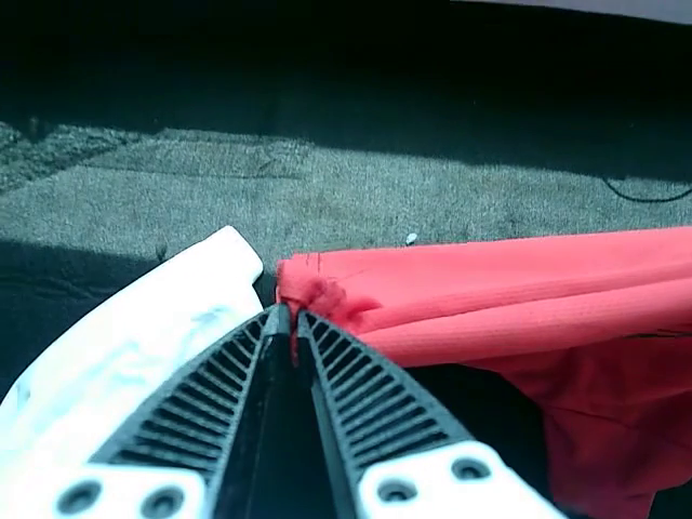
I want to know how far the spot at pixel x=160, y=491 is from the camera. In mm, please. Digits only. 71
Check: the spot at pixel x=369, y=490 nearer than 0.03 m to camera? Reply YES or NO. NO
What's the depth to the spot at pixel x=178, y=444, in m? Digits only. 0.084
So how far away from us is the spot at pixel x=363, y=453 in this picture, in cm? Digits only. 8.5
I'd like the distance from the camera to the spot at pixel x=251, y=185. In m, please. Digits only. 0.367
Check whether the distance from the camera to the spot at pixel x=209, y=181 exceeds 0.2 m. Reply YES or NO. YES
